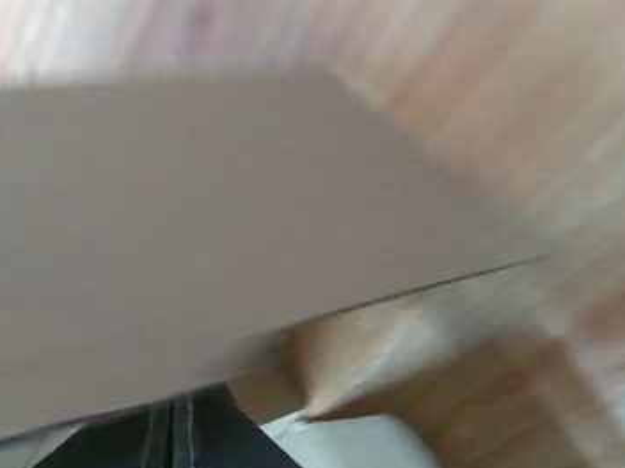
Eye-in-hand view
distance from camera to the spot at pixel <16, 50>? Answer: ~25.8 centimetres.
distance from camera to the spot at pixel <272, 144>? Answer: ~13.6 centimetres.
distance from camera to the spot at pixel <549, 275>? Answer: ~13.9 centimetres.
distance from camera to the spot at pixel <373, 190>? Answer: ~13.6 centimetres.
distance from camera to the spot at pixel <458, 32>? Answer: ~14.1 centimetres.
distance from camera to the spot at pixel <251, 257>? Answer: ~11.4 centimetres.
